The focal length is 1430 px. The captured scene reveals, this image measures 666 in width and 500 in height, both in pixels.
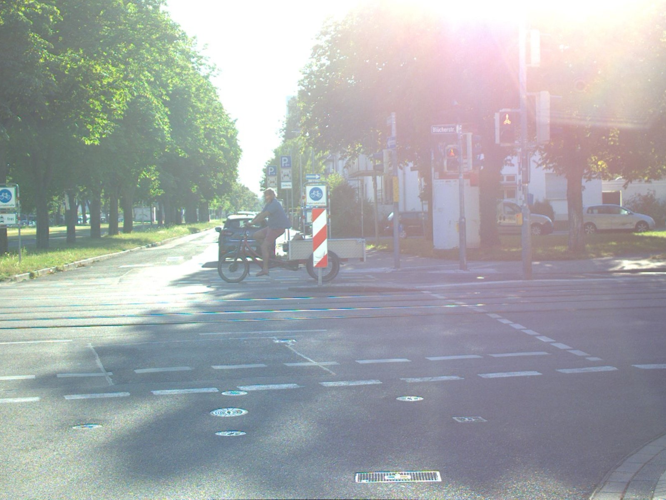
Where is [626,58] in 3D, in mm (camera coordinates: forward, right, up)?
(31765, 6523, 4221)

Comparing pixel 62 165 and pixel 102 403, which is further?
pixel 62 165

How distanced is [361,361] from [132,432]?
4.18m

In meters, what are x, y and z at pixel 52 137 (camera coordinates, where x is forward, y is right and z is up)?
(58.91, -11.62, 4.62)

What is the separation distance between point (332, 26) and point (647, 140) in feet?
50.7

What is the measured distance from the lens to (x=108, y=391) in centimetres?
1189

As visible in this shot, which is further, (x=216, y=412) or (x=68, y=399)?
(x=68, y=399)

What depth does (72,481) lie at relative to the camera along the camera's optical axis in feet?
26.9

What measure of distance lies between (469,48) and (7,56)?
12.1m

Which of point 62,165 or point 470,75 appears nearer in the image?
point 470,75

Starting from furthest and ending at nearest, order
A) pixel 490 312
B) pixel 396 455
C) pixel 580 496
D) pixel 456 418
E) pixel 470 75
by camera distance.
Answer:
pixel 470 75
pixel 490 312
pixel 456 418
pixel 396 455
pixel 580 496

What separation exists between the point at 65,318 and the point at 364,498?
12.0m

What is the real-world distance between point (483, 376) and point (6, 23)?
2777 centimetres

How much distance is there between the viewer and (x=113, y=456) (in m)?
9.02

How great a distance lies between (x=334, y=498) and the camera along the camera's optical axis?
7.65 metres

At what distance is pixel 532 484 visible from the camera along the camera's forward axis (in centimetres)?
809

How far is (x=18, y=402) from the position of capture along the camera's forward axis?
11407mm

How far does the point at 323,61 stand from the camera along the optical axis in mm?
57045

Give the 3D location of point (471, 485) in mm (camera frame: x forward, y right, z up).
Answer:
(7990, 774, -1308)

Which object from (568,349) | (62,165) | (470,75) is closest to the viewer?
(568,349)

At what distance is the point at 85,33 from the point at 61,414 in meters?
36.3

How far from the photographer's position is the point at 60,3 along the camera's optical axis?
44730 mm

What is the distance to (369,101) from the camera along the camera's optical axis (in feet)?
148
